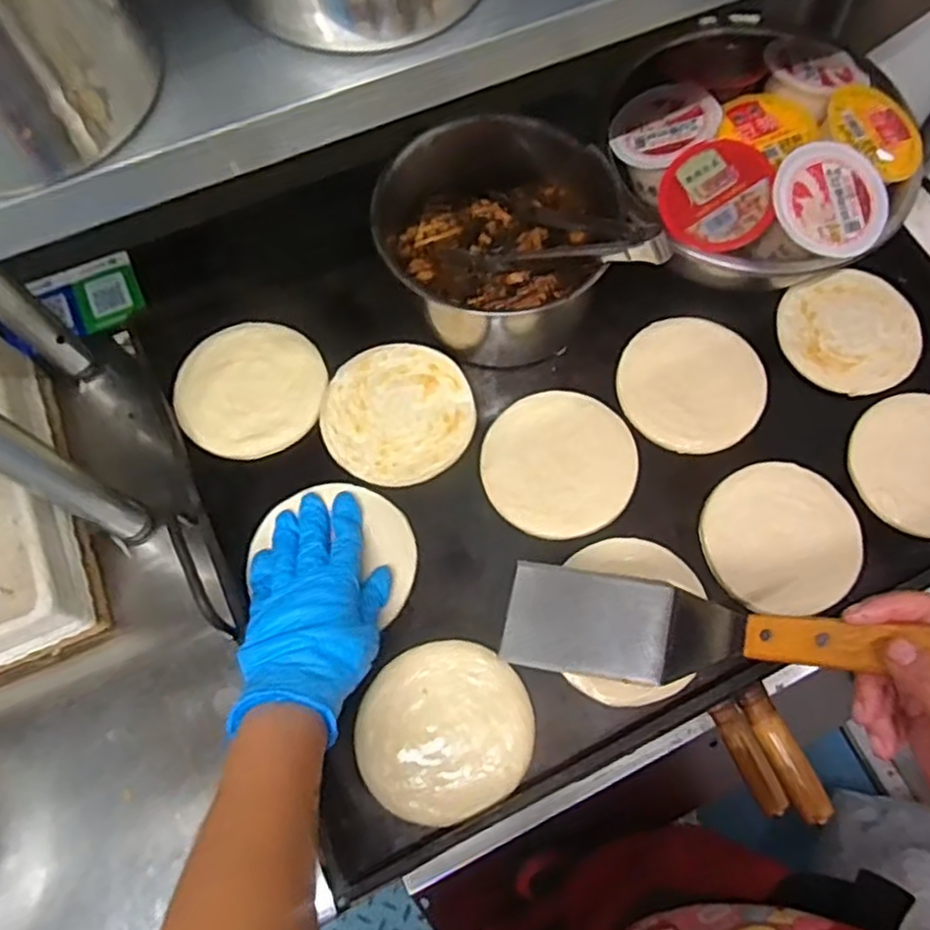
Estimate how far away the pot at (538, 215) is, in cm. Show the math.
Edges: (417, 137), (565, 346)
Actual span ~ 20.8 cm
Span in pixels = sqrt((565 - 417)**2 + (346 - 137)**2) = 256 px
Focal length ~ 710 px
Depth = focal length * actual span / span in pixels = 710 * 20.8 / 256 = 57.7 cm
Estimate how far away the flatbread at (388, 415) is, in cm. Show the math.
Edges: (318, 416), (477, 415)
Actual span ~ 13.1 cm
Span in pixels = sqrt((477 - 318)**2 + (416 - 415)**2) = 159 px
Depth = focal length * actual span / span in pixels = 710 * 13.1 / 159 = 58.5 cm
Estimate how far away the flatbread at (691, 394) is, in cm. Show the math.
Edges: (614, 383), (768, 383)
Actual span ~ 13.1 cm
Span in pixels = 768 - 614 = 154 px
Depth = focal length * actual span / span in pixels = 710 * 13.1 / 154 = 60.4 cm
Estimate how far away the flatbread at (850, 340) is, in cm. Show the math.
Edges: (776, 331), (922, 331)
Actual span ~ 12.9 cm
Span in pixels = 922 - 776 = 146 px
Depth = focal length * actual span / span in pixels = 710 * 12.9 / 146 = 62.7 cm
